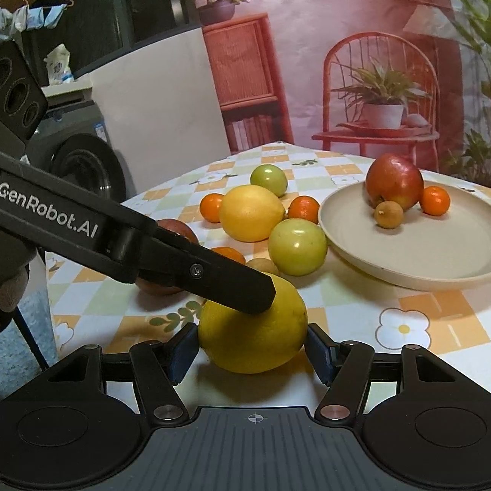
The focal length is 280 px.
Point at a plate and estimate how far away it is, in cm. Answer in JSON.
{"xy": [462, 248], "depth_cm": 20.7}
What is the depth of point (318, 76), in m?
0.716
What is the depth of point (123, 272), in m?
0.077
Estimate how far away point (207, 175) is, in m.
0.520
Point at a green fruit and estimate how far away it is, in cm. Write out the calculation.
Pixel: (268, 176)
Edges: (253, 170), (287, 186)
Apparent size = sqrt((287 - 253)**2 + (186 - 170)**2) = 38 px
Actual size ~ 4.8 cm
Depth = focal length * actual size / apparent size = 280 * 4.8 / 38 = 35.4 cm
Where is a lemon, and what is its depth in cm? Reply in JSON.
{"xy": [241, 342], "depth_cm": 12.3}
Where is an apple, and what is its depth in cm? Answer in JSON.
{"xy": [392, 178], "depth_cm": 24.6}
